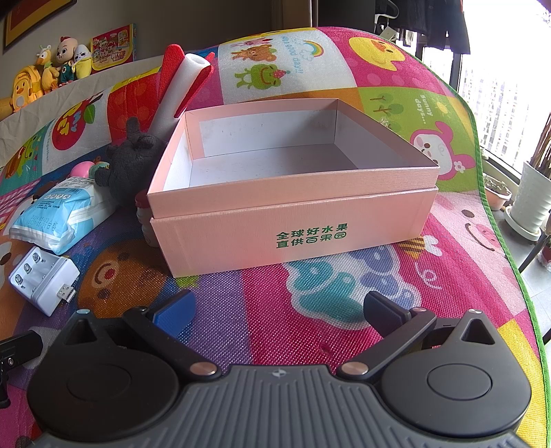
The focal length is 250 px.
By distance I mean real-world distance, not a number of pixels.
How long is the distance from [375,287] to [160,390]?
149 millimetres

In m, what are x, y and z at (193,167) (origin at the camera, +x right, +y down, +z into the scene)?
(-0.105, -0.077, 0.297)

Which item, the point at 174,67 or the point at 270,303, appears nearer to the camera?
the point at 270,303

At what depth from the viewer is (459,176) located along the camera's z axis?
1.026ft

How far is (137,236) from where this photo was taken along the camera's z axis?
20.1 cm

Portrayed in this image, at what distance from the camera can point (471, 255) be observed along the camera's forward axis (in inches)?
7.52

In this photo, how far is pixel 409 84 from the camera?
33.9cm

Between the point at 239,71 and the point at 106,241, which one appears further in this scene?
the point at 239,71

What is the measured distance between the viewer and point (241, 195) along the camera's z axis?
13.3cm

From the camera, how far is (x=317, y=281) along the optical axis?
16.9 centimetres

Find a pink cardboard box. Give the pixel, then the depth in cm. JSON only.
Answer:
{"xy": [293, 227], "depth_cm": 15.9}

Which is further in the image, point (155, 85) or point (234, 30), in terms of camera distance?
point (234, 30)

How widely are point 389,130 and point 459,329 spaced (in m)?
0.173

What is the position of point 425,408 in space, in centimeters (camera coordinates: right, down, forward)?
(3.1, 3.8, 3.8)

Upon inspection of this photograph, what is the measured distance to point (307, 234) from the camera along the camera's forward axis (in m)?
0.166

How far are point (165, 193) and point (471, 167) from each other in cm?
42.2

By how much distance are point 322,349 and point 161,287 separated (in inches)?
4.44

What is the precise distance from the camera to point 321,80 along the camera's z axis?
33.3cm
